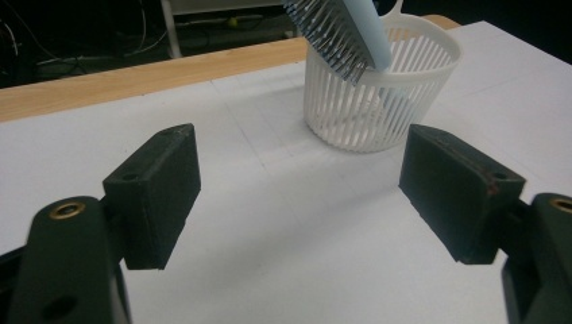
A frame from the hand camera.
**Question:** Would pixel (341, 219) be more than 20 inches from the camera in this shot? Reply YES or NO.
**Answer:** NO

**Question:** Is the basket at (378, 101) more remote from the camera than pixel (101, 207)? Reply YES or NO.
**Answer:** YES

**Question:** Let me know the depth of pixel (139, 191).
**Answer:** 2.8 inches

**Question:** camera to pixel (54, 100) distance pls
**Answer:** 13.4 inches

